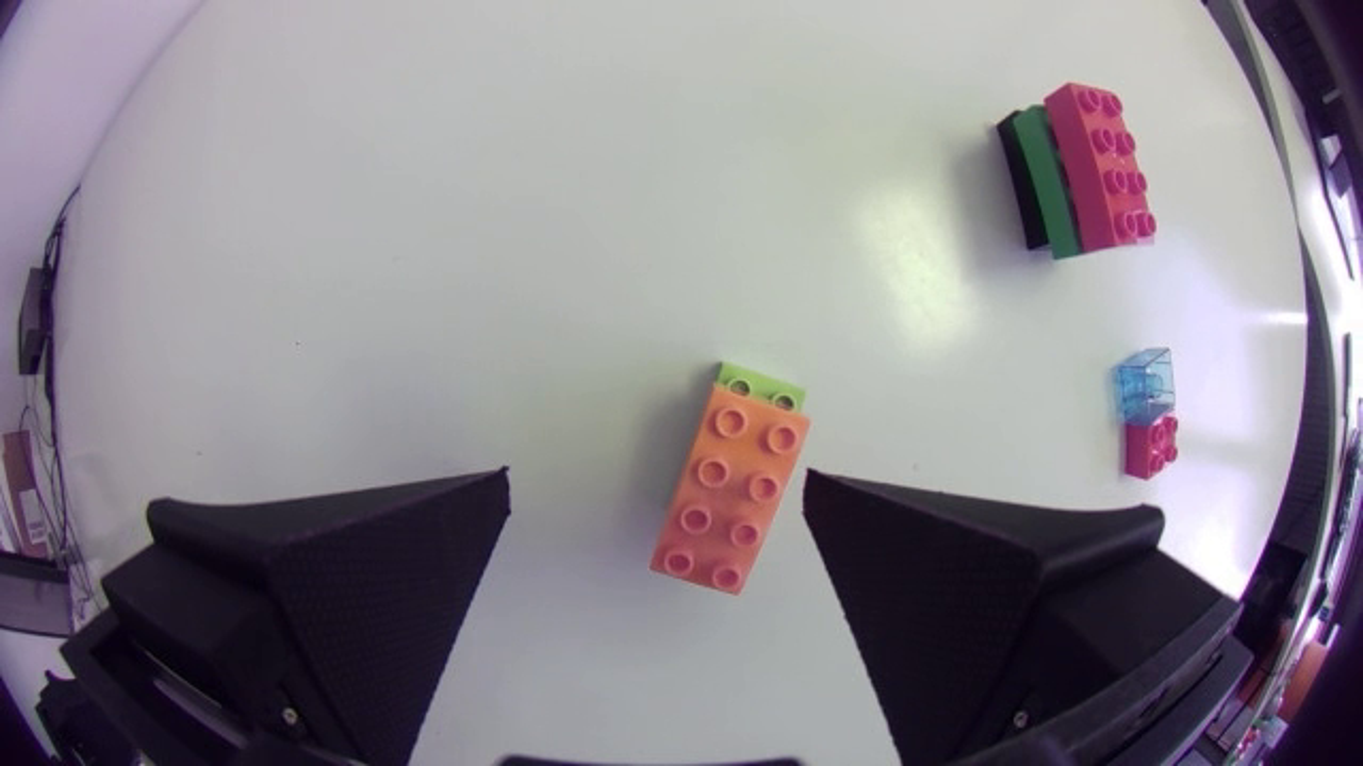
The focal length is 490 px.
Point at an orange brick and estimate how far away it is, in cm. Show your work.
Position in the image: (731, 486)
Endpoints: (685, 464), (779, 498)
Apparent size = sqrt((779 - 685)^2 + (498 - 464)^2) = 100 px
True size: about 3.0 cm
Depth = focal length * true size / apparent size = 490 * 3.0 / 100 = 14.7 cm
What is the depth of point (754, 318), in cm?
18.2
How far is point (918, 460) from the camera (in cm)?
17.7
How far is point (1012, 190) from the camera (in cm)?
17.1
